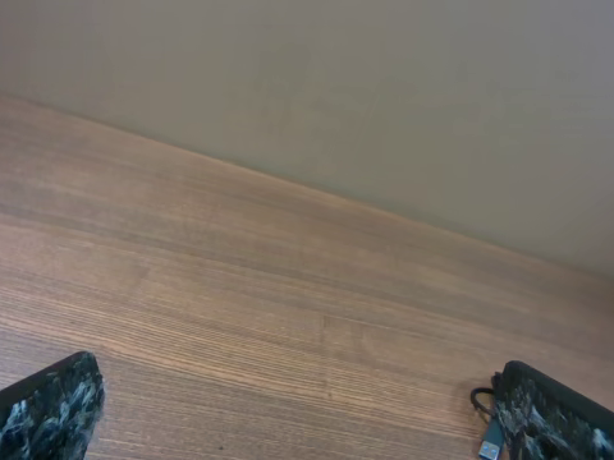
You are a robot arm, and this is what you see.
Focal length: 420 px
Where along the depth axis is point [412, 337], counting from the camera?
40.1cm, roughly.

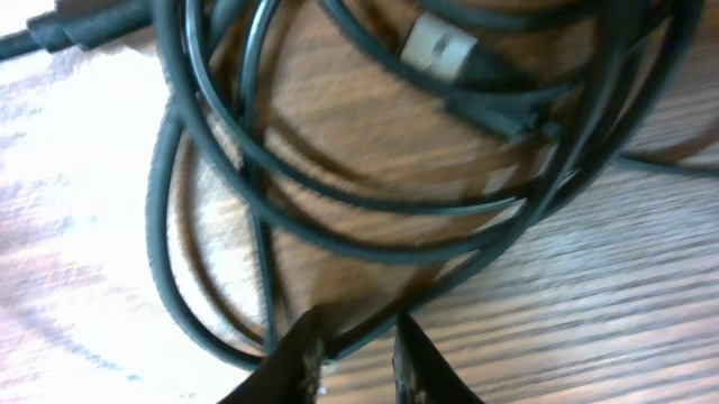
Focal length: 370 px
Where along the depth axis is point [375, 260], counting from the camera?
9.0cm, roughly.

